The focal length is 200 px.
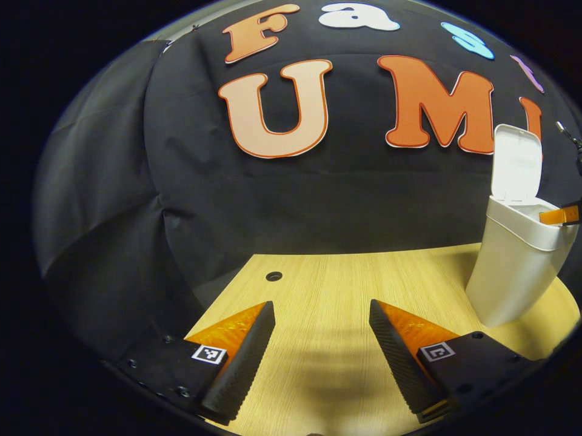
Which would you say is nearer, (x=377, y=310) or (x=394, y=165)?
(x=377, y=310)

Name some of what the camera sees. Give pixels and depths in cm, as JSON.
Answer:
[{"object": "wooden tabletop", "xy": [321, 284], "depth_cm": 50.4}]

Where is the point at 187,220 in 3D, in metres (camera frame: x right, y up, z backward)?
(-0.341, -0.008, -0.575)

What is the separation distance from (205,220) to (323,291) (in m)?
0.44

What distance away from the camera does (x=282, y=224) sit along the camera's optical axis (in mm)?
603

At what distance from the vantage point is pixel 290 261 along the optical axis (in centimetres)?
64.0

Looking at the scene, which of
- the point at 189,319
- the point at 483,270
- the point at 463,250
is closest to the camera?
the point at 483,270

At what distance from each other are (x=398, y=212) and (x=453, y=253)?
0.28 meters

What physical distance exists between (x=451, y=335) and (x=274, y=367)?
354 mm

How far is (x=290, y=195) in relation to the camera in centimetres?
54.2

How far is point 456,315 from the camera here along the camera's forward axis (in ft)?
0.89

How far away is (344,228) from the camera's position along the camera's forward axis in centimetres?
55.8

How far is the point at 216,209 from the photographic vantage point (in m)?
0.60

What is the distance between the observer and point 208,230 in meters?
0.61

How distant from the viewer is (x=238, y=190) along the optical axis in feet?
1.87

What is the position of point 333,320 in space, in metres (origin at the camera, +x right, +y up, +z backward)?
(0.088, -0.262, -0.375)

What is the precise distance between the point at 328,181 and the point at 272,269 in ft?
1.18
